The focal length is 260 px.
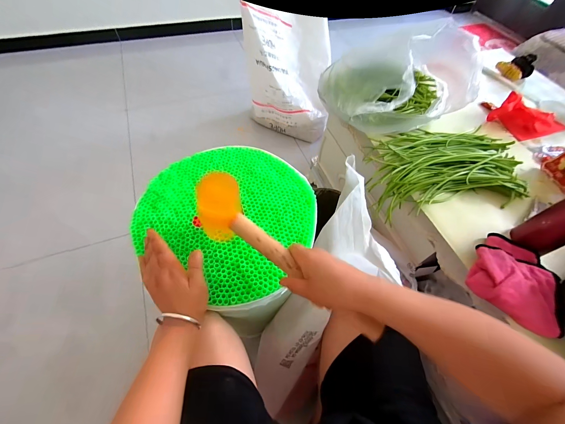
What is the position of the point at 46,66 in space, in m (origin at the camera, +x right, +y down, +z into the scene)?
(-1.530, -0.944, 1.691)

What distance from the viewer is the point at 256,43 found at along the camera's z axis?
1143 millimetres

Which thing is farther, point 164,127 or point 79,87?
point 164,127

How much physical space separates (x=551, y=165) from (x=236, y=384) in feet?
2.855

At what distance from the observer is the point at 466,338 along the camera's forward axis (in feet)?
0.897

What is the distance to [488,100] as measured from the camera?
819 millimetres

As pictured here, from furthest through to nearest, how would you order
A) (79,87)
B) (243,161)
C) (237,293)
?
(79,87) → (243,161) → (237,293)

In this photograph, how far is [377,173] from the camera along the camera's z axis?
639mm

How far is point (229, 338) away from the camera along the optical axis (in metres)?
0.444

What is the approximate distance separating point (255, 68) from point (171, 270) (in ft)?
3.685

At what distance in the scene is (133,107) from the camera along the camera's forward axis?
2171 millimetres

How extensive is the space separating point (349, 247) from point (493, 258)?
0.250 meters

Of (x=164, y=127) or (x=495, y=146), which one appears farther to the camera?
(x=164, y=127)

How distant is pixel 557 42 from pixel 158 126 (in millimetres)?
2661

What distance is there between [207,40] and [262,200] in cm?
224.7

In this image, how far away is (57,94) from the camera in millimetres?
1633

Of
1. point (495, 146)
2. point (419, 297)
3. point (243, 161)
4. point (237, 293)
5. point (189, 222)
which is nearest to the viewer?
point (419, 297)

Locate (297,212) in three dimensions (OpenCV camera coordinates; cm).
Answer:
(2.9, 0.2, 50.2)

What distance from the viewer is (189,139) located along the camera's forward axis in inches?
100.14

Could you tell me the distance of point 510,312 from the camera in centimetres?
45.1

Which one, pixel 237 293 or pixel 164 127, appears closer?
pixel 237 293

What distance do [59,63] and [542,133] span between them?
2463mm

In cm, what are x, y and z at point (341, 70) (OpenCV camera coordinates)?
(16.3, -39.2, 72.5)
